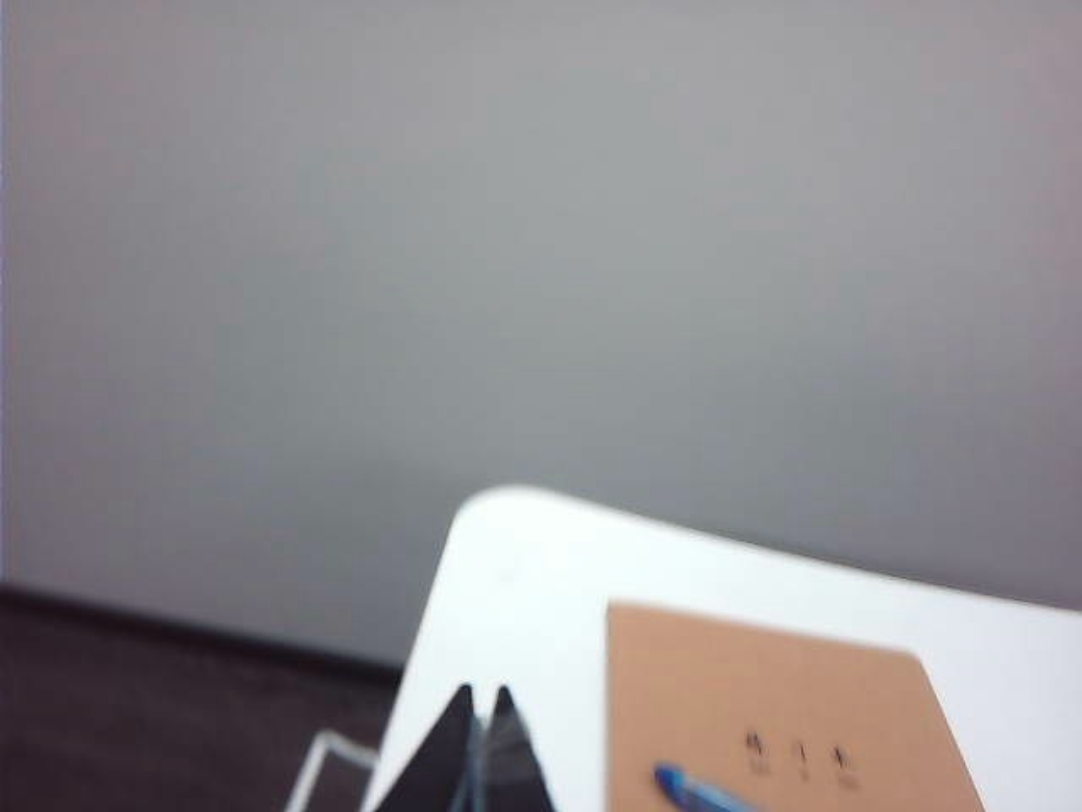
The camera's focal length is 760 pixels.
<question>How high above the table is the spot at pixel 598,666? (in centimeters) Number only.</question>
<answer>0.0</answer>
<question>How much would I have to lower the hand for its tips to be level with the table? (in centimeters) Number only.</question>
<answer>24.4</answer>
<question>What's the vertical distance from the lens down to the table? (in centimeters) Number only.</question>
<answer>32.7</answer>
